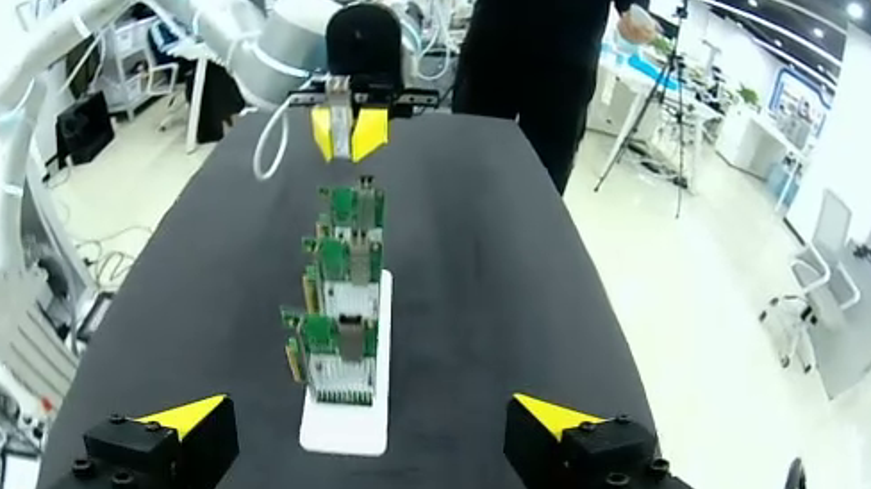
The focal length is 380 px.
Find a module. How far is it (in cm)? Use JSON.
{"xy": [331, 345], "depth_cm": 25.4}
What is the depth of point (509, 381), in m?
0.366
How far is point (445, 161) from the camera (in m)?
0.672
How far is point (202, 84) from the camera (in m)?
2.115
